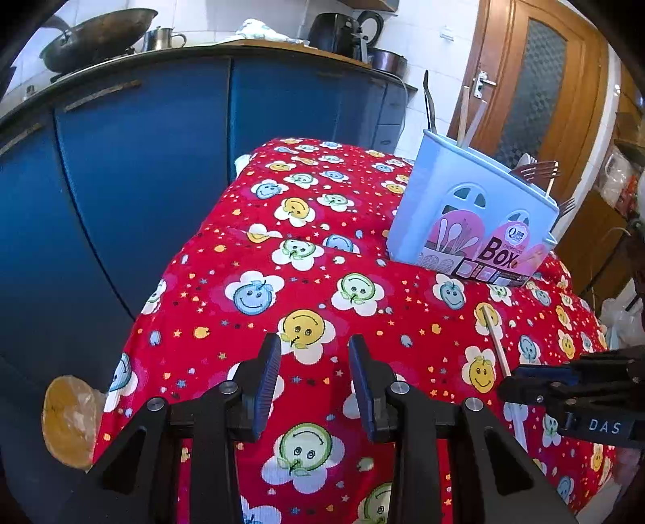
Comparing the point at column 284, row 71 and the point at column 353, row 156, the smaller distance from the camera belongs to the point at column 353, row 156.
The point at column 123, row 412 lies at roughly 0.088m from the camera.
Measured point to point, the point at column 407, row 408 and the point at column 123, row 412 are 0.138m apart.
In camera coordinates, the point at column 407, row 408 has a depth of 0.067m.
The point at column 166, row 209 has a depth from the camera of 0.474m.
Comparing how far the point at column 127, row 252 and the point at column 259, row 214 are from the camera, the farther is the point at column 127, row 252.
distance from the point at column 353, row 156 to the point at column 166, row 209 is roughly 0.414m
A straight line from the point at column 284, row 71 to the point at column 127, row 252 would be 0.583m long.
